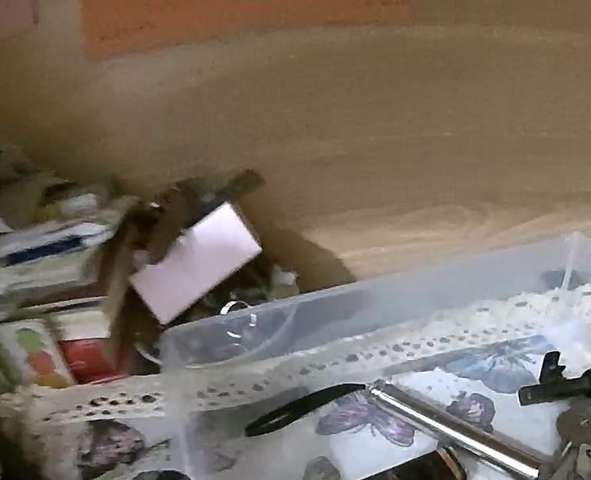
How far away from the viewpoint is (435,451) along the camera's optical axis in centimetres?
21.4

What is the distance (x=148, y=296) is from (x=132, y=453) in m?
0.086

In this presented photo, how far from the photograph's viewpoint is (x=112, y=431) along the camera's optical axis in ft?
0.797

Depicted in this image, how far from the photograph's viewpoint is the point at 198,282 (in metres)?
0.267

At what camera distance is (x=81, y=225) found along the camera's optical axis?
224 millimetres

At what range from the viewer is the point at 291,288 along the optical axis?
11.64 inches

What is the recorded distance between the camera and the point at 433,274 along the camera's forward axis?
25.4 cm

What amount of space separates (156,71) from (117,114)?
36mm

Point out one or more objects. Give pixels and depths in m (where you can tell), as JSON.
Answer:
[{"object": "black ring", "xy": [299, 411]}, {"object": "metal rod", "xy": [458, 435], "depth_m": 0.223}, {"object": "clear plastic box", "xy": [236, 323]}]

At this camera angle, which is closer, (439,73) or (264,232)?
(439,73)

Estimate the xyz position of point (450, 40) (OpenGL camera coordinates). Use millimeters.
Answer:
(95, 137, -298)

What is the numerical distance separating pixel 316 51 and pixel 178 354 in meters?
0.196

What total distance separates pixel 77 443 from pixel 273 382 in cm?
12.2

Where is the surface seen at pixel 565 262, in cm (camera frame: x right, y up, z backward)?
(17.2, -0.9, -28.0)

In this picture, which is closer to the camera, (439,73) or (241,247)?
(241,247)

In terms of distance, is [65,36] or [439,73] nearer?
[65,36]

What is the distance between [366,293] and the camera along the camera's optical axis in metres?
0.250

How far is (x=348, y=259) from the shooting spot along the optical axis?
0.363m
